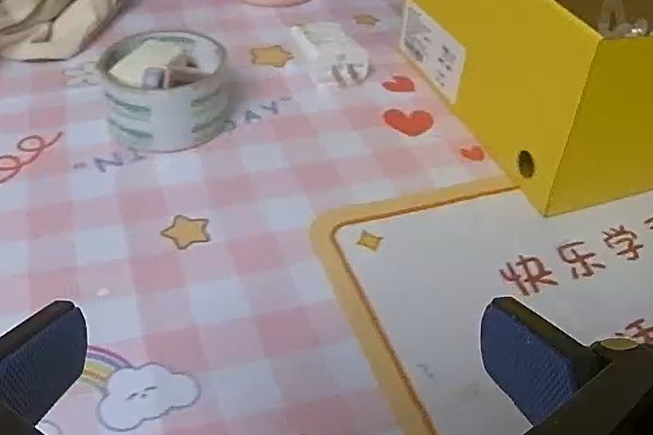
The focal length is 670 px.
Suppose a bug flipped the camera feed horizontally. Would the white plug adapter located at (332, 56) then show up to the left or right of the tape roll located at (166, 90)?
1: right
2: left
2

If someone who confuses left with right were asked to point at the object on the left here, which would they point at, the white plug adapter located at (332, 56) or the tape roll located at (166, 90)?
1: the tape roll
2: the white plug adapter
2

